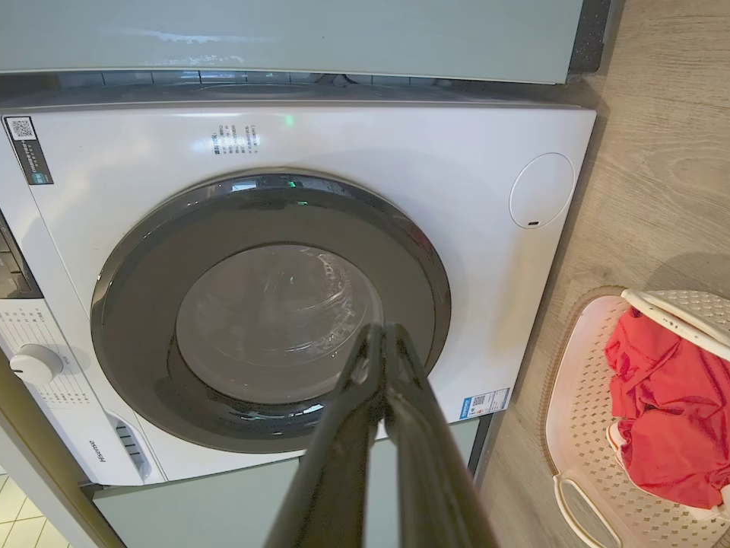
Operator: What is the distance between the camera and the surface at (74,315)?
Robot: Approximately 49 centimeters.
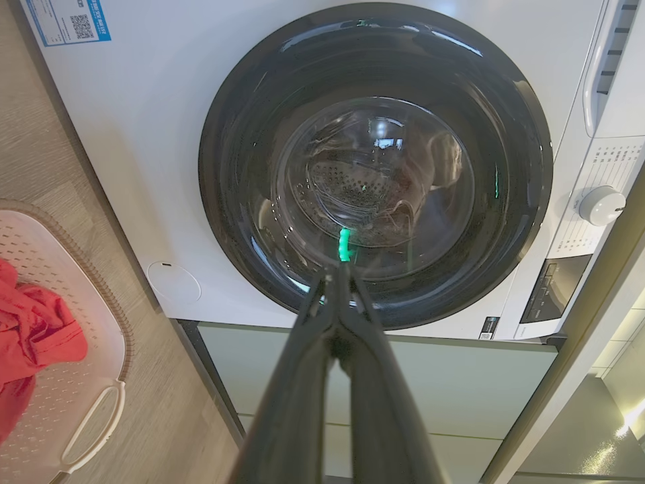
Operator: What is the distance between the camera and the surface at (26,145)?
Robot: Approximately 47 centimeters.
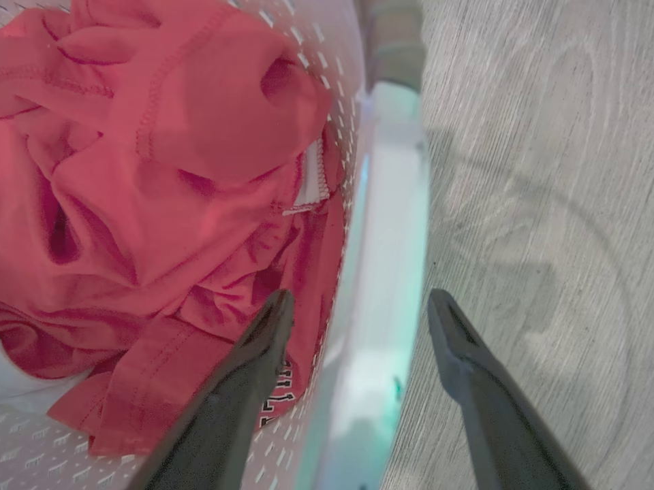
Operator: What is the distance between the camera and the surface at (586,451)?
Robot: Approximately 21 centimeters.
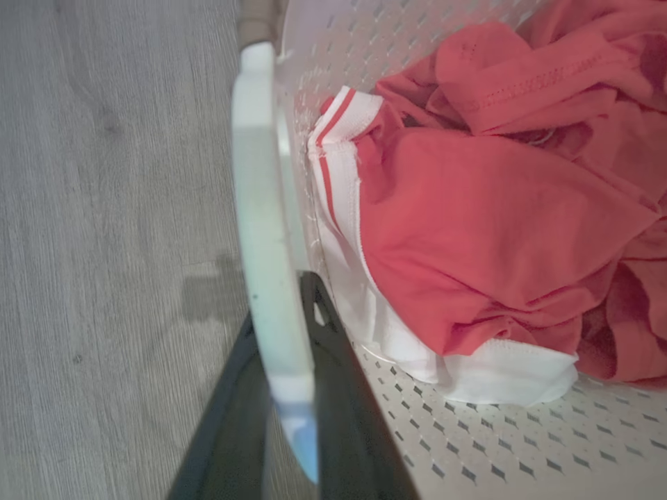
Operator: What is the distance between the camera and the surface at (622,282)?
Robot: Approximately 20 centimeters.
